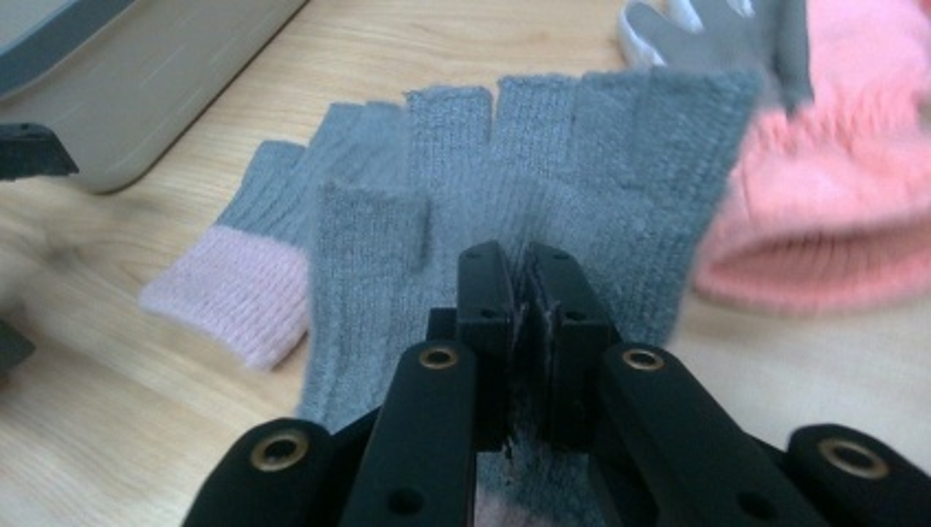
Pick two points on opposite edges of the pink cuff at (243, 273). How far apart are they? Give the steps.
Actual span ≈ 5.1 cm
Endpoints: (210, 335), (264, 237)
Span in the image = √((264 - 210)² + (335 - 237)²) = 112 px
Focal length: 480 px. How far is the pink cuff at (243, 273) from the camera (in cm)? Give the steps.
Depth = focal length · actual span / span in the image = 480 · 5.1 / 112 = 21.9 cm
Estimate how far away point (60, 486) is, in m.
0.19
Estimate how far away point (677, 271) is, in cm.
10.5
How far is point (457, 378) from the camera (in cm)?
6.6
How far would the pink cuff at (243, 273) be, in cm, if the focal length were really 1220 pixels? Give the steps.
Depth = focal length · actual span / span in the image = 1220 · 5.1 / 112 = 55.6 cm
